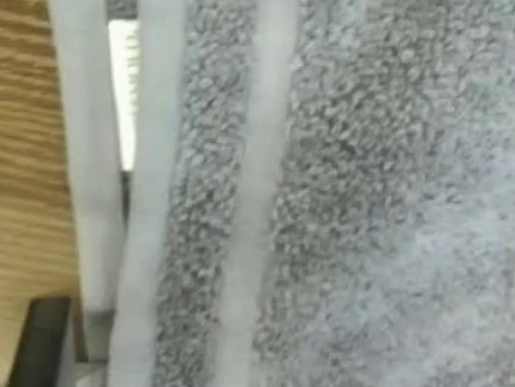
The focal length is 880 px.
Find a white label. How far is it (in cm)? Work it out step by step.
Pixel: (125, 27)
Edge pixels: (122, 19), (130, 170)
Size in pixels = sqrt((130 - 122)^2 + (170 - 19)^2) = 151 px
Actual size ≈ 4.2 cm
Distance from the camera = focal length * actual size / size in pixels = 880 * 4.2 / 151 = 24.5 cm
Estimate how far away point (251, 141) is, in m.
0.245
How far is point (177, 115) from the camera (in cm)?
24.3
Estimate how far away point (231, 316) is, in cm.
26.7
